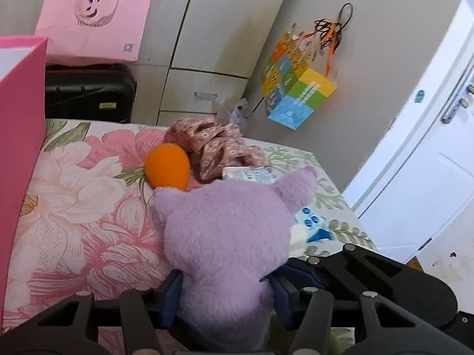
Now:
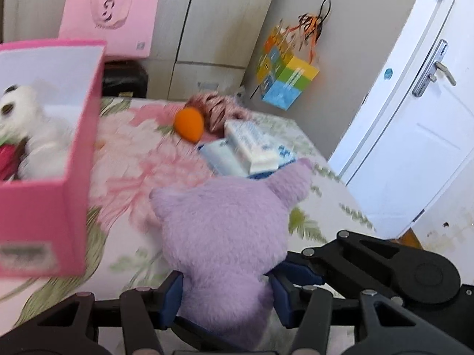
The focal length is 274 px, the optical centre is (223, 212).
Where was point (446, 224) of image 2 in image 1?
[453, 254]
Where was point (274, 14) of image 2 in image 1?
[285, 17]
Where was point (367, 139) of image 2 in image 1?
[387, 170]
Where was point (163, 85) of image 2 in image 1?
[154, 94]
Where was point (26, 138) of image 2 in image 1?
out of view
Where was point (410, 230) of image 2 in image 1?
[415, 258]
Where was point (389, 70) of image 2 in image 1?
[421, 92]
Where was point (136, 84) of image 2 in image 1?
[121, 93]
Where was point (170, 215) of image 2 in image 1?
moved
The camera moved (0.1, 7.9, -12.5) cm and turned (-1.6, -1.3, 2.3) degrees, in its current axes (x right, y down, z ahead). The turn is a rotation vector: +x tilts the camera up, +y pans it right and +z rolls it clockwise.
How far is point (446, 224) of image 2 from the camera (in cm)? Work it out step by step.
Same point in image 1: (453, 254)
Lens distortion: too large to triangulate
Depth ≈ 115.9 cm
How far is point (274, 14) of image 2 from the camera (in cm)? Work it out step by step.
Same point in image 1: (285, 17)
Lens distortion: too large to triangulate
Depth ≈ 92.1 cm
